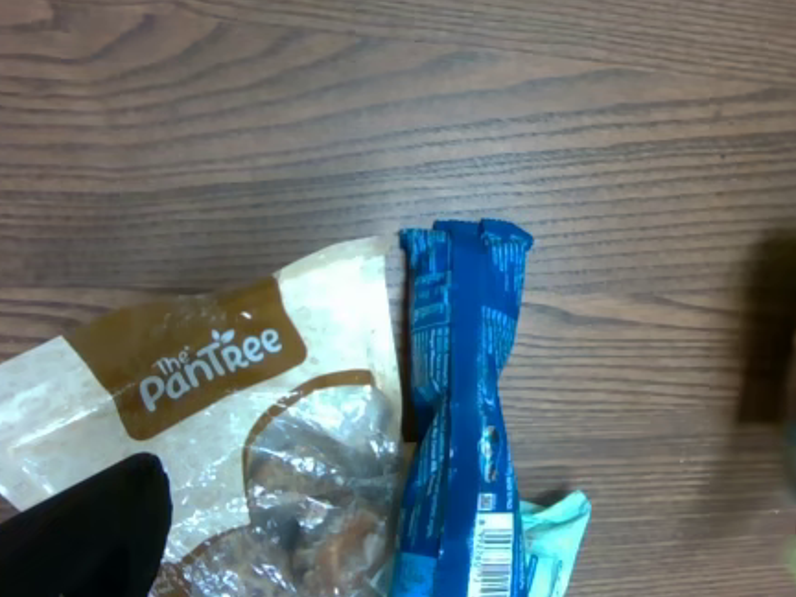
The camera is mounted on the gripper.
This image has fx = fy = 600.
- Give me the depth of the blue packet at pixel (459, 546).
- 21.2 centimeters
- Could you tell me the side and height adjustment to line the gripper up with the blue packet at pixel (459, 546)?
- Left: 0.5 centimeters and down: 10.6 centimeters
